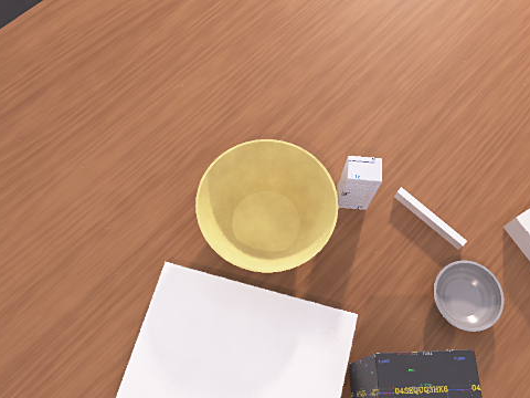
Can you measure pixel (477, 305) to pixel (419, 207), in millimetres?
Roughly 146 millimetres

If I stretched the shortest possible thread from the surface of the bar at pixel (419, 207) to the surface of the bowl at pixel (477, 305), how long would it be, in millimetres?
Roughly 22 millimetres

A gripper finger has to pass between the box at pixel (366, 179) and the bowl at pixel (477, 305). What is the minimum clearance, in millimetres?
Roughly 124 millimetres

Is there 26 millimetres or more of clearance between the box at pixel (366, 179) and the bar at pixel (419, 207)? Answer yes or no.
Yes

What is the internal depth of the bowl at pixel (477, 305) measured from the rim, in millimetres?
Roughly 20 millimetres

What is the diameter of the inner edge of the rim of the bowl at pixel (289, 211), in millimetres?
Roughly 164 millimetres

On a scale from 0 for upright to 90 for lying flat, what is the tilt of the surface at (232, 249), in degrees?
Roughly 28°

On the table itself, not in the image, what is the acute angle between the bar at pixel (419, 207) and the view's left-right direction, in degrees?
Roughly 43°

